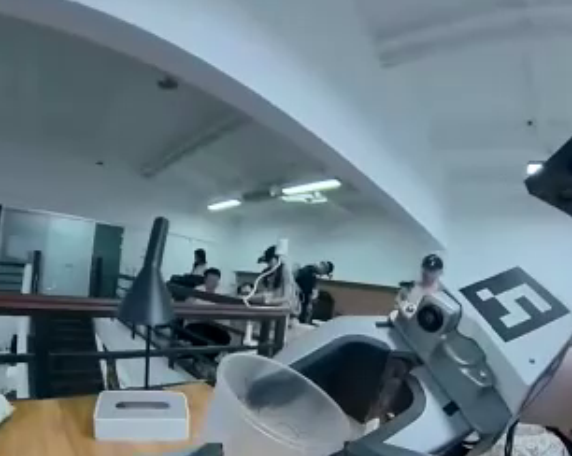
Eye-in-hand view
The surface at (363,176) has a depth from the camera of 7.7 feet.
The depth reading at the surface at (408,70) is 9.0 feet.
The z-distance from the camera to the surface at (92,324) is 16.6 feet.
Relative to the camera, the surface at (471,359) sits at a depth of 0.4 feet.
